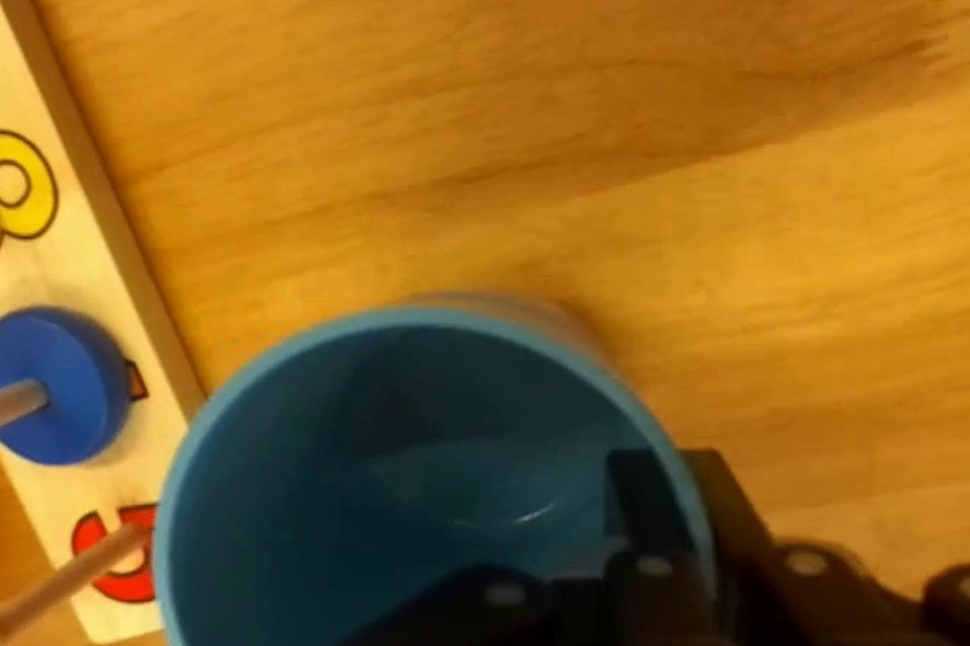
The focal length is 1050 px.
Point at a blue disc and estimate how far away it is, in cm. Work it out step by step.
Location: (75, 388)
Endpoints: (17, 310), (93, 458)
Apparent size = sqrt((93 - 17)^2 + (458 - 310)^2) = 166 px
Actual size ≈ 3.7 cm
Distance = focal length * actual size / apparent size = 1050 * 3.7 / 166 = 23.4 cm
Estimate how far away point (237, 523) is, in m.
0.175
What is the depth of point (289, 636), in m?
0.181
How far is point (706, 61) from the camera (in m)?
0.205
